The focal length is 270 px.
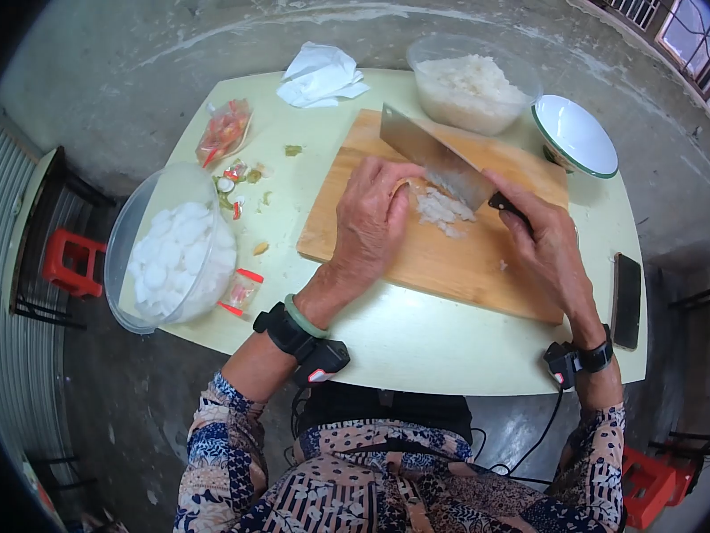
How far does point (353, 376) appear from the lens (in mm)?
315

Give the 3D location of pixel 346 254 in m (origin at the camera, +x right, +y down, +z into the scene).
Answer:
(-0.008, -0.013, 0.280)

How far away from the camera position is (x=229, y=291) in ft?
1.150

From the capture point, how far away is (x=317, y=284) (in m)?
0.290

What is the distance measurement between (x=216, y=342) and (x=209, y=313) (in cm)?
4.4

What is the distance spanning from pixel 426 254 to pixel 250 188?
28.9cm

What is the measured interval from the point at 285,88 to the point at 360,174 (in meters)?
0.364

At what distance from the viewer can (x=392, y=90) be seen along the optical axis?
17.31 inches

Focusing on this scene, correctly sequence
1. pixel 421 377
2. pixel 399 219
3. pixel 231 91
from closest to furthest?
pixel 399 219, pixel 421 377, pixel 231 91

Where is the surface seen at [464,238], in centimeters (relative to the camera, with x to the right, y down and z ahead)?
(14.1, -3.6, 33.3)

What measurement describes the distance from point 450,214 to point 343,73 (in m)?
0.368

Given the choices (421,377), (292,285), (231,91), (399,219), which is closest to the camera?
(399,219)

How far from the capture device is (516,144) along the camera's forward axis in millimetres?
392

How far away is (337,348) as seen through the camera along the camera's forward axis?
0.282 meters

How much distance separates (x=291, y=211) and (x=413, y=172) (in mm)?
195

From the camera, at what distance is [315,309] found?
0.281 m

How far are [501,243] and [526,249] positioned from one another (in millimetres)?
87

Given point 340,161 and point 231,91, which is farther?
point 231,91

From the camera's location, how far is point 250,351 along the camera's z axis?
0.952 ft

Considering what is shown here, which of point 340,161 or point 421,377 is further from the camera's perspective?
point 340,161

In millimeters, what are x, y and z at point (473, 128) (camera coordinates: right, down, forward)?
(195, -231, 384)

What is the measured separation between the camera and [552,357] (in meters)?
0.246
